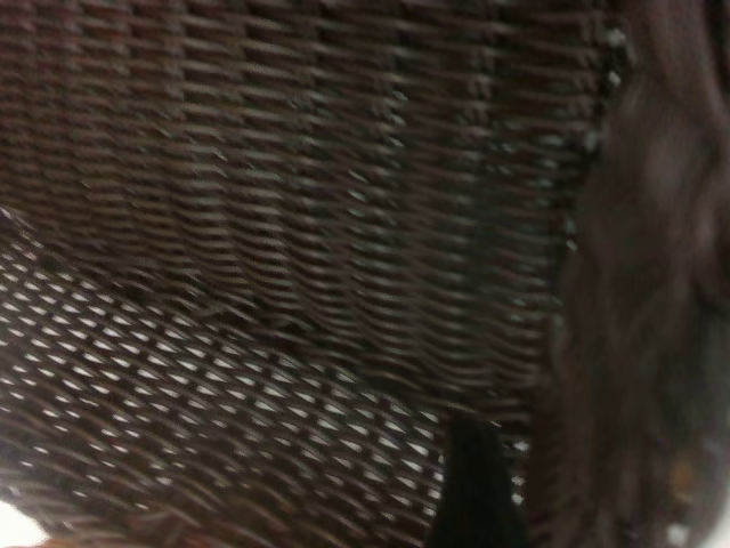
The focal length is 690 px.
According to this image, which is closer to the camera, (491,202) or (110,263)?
(491,202)

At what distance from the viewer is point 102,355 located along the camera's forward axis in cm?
24.4

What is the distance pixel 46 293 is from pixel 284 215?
0.11 m

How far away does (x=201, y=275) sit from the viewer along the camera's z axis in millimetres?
256

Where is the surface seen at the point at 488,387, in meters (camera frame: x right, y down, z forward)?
(0.040, 0.033, 0.214)

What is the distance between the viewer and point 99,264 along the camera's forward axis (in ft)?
0.91

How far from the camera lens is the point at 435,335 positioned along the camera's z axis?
0.22 meters

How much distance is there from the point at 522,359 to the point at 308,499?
0.245ft

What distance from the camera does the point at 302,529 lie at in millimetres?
195

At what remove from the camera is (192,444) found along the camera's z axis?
8.51 inches

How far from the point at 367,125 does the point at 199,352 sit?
10.2 cm

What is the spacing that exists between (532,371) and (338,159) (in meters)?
0.09

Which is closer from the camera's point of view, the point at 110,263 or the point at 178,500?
the point at 178,500

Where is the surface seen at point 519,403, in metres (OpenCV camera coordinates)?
(0.048, 0.037, 0.210)

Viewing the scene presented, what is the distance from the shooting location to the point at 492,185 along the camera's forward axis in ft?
0.61

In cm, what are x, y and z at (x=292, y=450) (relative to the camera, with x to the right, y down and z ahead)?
(-2.0, 5.2, 21.3)

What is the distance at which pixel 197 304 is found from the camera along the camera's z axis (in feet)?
0.85

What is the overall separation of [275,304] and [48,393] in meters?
0.08

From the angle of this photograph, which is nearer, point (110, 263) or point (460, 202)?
point (460, 202)

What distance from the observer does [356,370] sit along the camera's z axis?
0.765 feet

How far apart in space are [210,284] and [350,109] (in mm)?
93
